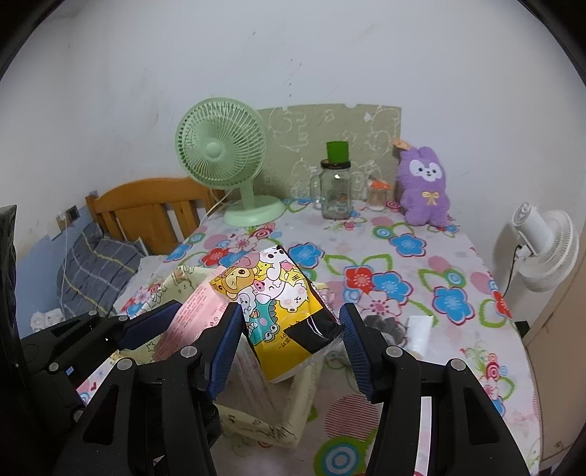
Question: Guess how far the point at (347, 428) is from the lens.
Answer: 0.174 m

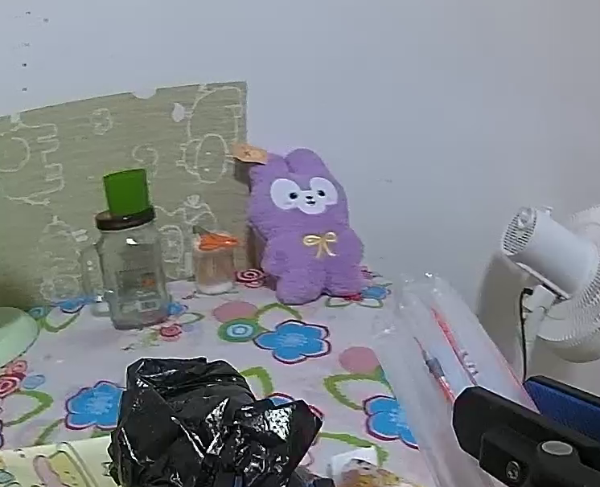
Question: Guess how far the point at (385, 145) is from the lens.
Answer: 0.770 m

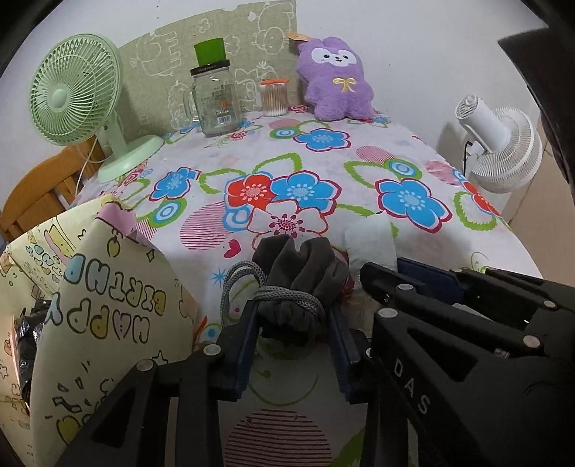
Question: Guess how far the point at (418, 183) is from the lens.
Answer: 0.222 m

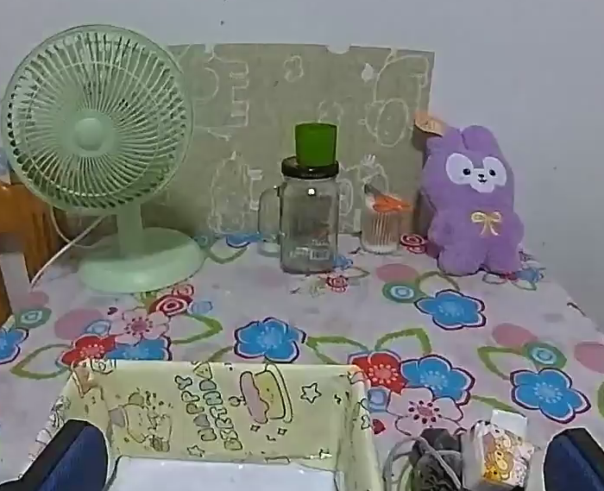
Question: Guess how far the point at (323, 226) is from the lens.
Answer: 0.664 m

